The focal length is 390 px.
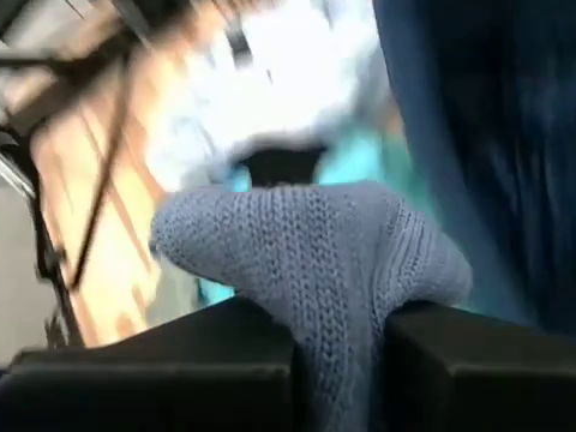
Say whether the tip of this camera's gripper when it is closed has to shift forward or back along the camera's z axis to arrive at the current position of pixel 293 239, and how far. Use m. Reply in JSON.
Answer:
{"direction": "back", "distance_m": 0.036}

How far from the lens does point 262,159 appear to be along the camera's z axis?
445mm

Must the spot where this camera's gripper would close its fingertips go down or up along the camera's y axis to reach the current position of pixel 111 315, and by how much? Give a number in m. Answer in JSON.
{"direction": "down", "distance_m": 0.120}

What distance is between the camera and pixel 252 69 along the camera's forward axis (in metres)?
0.499

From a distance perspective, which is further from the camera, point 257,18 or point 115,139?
point 115,139

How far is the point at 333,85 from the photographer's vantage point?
1.442 feet

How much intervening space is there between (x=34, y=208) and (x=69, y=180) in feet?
0.252

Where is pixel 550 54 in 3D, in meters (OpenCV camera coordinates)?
(0.219, -0.135, 0.332)

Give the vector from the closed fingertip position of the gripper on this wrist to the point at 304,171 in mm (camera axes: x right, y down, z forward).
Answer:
(10, -67, 306)

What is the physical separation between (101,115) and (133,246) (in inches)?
10.18

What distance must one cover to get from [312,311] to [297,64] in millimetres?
447

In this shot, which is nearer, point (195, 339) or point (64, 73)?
point (195, 339)

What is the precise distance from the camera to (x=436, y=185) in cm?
22.9

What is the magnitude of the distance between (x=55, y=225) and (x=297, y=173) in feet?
1.449

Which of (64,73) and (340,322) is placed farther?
(64,73)

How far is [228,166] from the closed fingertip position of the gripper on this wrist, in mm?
377

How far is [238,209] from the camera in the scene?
0.249ft

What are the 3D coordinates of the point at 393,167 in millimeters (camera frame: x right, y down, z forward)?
(103, -48, 387)

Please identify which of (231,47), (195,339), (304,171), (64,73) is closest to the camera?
(195,339)

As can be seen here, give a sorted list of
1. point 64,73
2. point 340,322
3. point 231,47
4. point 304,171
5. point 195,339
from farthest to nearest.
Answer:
point 64,73 → point 231,47 → point 304,171 → point 340,322 → point 195,339

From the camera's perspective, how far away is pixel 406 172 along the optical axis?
0.385 m

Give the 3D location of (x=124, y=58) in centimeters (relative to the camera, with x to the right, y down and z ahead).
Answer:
(-29.3, -28.2, 68.3)

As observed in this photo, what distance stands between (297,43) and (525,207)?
1.021 feet

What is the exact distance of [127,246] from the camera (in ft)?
1.844

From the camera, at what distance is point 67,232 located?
0.606 m

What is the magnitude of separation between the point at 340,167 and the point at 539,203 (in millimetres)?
174

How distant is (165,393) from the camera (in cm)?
3.8
